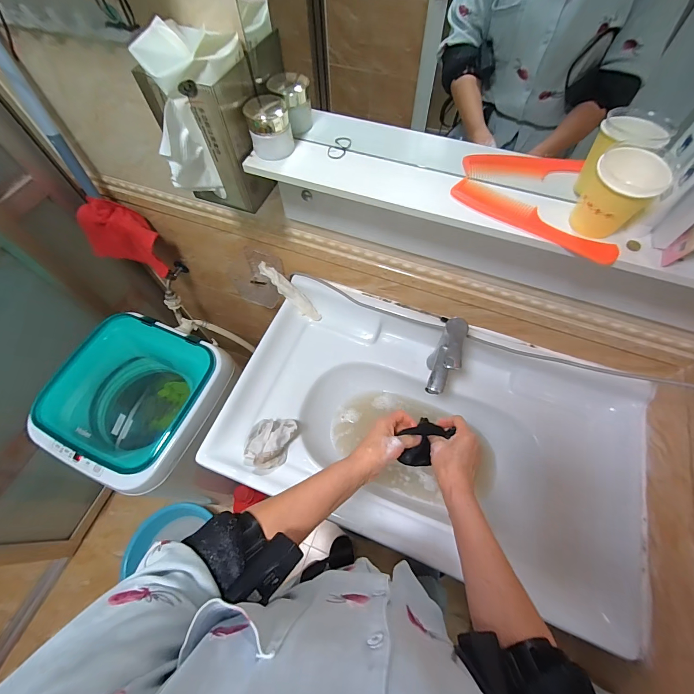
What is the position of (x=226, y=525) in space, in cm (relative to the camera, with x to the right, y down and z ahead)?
(-12.4, 18.4, 34.4)

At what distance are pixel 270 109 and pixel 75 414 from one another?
35.80 inches

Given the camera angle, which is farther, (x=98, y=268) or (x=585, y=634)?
(x=98, y=268)

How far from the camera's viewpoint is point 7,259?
83.0 cm

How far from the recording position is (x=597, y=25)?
2.218 feet

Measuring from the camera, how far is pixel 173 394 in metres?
1.164

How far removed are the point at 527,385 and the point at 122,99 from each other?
3.251ft

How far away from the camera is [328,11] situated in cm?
177.8

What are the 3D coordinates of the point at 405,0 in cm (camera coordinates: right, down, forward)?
(27.3, -163.3, 156.7)

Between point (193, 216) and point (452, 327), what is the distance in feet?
2.177

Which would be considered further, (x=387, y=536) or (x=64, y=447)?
(x=64, y=447)

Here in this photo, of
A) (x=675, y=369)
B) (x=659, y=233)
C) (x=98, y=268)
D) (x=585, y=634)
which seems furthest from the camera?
(x=98, y=268)

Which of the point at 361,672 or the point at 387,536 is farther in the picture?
the point at 387,536

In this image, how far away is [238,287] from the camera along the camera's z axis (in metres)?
0.876

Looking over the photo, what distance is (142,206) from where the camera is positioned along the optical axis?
87.5 cm

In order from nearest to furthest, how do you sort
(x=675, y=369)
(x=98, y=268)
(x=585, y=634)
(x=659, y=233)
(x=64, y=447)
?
(x=659, y=233) → (x=585, y=634) → (x=675, y=369) → (x=64, y=447) → (x=98, y=268)

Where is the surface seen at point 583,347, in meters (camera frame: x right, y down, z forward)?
(0.483, 0.002, 0.679)

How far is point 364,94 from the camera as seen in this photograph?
1.986 m

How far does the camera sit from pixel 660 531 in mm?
557

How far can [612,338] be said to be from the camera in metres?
0.624

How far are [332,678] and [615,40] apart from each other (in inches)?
44.67

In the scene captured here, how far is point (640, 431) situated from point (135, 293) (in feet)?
5.016

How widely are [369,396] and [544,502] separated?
42.8 centimetres
